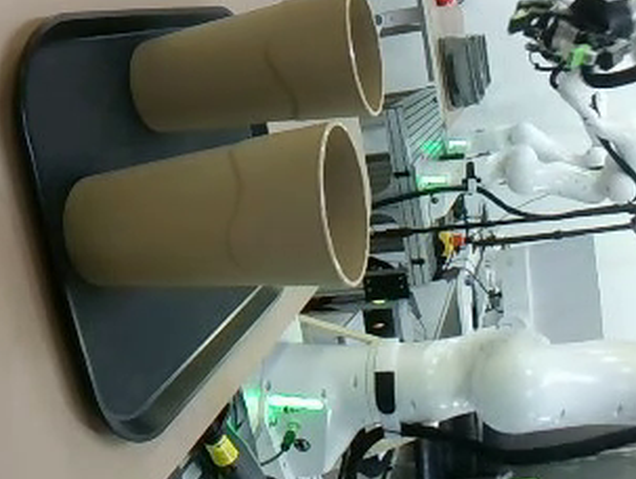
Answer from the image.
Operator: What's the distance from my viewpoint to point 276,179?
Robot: 36.7 centimeters
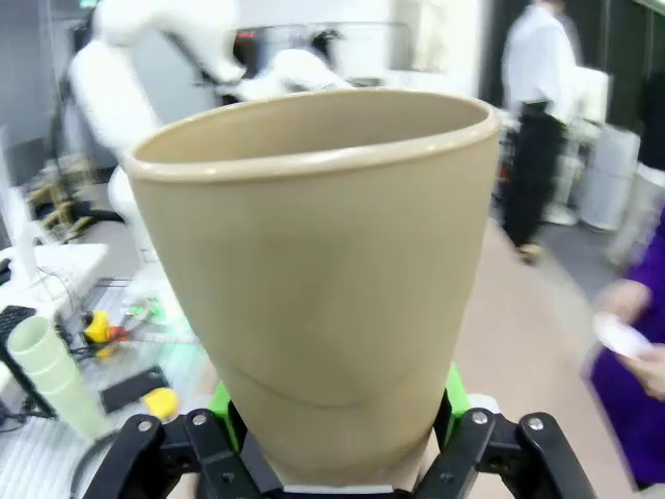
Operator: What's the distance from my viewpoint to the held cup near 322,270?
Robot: 5.9 centimeters
